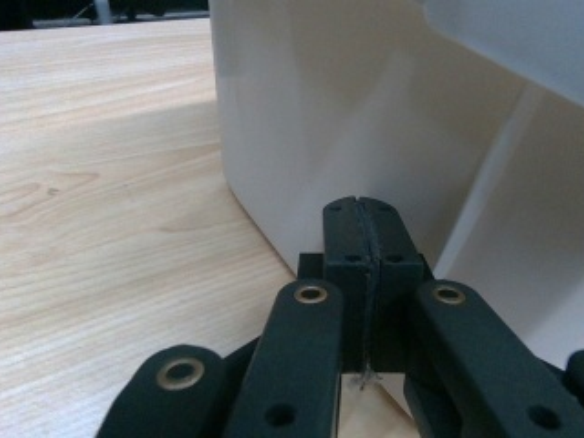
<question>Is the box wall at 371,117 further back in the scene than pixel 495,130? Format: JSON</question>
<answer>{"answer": true}</answer>
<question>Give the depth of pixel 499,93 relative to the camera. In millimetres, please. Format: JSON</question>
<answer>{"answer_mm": 65}</answer>
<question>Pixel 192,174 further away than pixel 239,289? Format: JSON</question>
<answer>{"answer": true}</answer>
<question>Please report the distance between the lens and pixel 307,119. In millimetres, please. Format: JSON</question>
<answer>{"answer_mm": 112}</answer>
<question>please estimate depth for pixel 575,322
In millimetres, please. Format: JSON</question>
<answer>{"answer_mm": 74}</answer>
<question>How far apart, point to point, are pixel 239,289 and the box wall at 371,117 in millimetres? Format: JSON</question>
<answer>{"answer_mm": 99}</answer>
